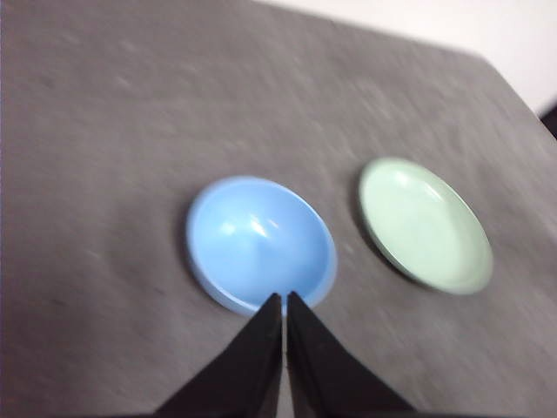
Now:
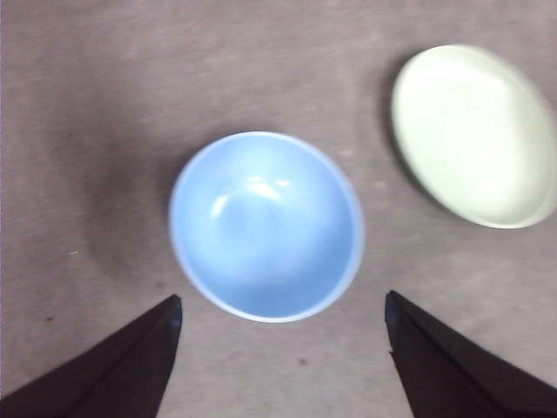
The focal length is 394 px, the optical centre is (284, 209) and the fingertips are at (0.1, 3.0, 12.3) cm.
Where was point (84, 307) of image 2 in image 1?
[94, 300]
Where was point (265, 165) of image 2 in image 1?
[263, 208]
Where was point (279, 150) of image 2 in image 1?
[276, 197]
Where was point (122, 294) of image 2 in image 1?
[128, 294]
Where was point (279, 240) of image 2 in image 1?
[264, 269]
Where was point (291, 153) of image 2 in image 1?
[284, 201]
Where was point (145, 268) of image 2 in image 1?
[152, 278]
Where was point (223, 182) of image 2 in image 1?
[230, 217]
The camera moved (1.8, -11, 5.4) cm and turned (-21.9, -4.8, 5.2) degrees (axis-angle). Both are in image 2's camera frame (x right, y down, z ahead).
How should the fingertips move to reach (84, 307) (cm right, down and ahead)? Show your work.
Match in image 1: (94, 300)
Lens distortion: small
Corrected for the turn = (94, 300) rotated by (21.9, 4.8, -5.2) degrees = (139, 162)
Disparity in y = 162 - 307 = -145 px
Pixels from centre = 162 - 209 = -47 px
Depth = (focal length × move down - pixels from centre × move ahead) / disparity = (394 × (-11) - (-47) × 5.4) / (-145) = (-4334 - (-253.8)) / (-145) = -4080.2 / (-145) = 28.1 cm
Right of the camera ≈ -14.1 cm
Down from the camera ≈ 7.0 cm
Offset = (right, down, depth) - fingertips = (-14.1, 7.0, 28.1) - (0.1, 3.0, 12.3) = (-14.2, 4.0, 15.8) cm
Would the fingertips close on that exact spot? no
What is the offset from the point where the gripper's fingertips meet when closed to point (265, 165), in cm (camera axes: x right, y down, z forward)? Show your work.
Match in image 1: (263, 208)
Lens distortion: small
Corrected for the turn = (263, 208) rotated by (21.9, 4.8, -5.2) degrees = (289, 50)
Disparity in y = 50 - 165 = -115 px
Pixels from centre = 50 - 209 = -159 px
Depth = (focal length × move down - pixels from centre × move ahead) / disparity = (394 × (-11) - (-159) × 5.4) / (-115) = (-4334 - (-858.6)) / (-115) = -3475.4 / (-115) = 30.2 cm
Right of the camera = (x - centre x) × depth / focal length = (265 - 284) × 30.2 / 394 = -1.5 cm
Down from the camera = (y - centre y) × depth / focal length = (165 - 209) × 30.2 / 394 = -3.4 cm
Offset = (right, down, depth) - fingertips = (-1.5, -3.4, 30.2) - (0.1, 3.0, 12.3) = (-1.6, -6.4, 17.9) cm
Would the fingertips close on that exact spot? no
